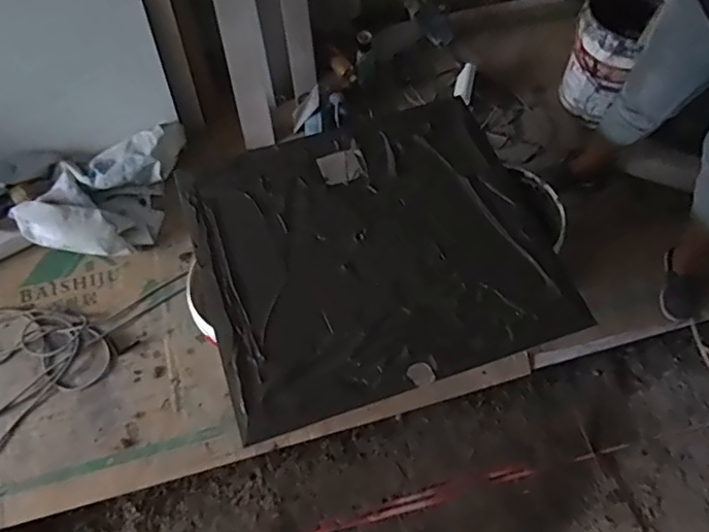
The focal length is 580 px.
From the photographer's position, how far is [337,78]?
2323mm

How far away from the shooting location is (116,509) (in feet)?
5.182

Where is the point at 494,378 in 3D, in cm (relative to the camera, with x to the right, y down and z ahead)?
(41.1, 33.2, 170.5)

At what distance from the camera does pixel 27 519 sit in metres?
1.531

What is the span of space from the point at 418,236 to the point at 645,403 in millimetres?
889

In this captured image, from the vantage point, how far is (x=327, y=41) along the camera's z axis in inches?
90.22

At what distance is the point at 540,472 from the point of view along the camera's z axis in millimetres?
1628

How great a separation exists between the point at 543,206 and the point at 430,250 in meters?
0.343

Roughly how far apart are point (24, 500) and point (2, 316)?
22.90 inches

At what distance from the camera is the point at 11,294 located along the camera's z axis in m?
1.848

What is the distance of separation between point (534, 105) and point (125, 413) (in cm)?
180.9

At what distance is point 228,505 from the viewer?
158.5 centimetres

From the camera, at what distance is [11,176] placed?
6.449ft

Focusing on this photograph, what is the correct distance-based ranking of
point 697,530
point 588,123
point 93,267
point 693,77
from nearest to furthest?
point 693,77 < point 697,530 < point 93,267 < point 588,123

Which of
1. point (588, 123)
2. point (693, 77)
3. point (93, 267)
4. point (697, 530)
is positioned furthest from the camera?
point (588, 123)

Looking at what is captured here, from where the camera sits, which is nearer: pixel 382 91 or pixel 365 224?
pixel 365 224

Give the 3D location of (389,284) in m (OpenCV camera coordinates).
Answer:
(0.083, 0.043, 1.390)

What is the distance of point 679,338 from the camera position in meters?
1.788

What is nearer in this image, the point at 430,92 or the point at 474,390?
the point at 474,390

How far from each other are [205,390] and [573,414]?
3.512ft

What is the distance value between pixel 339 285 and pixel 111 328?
0.824 m

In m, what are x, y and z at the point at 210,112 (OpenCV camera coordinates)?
(-0.526, -0.560, 2.121)
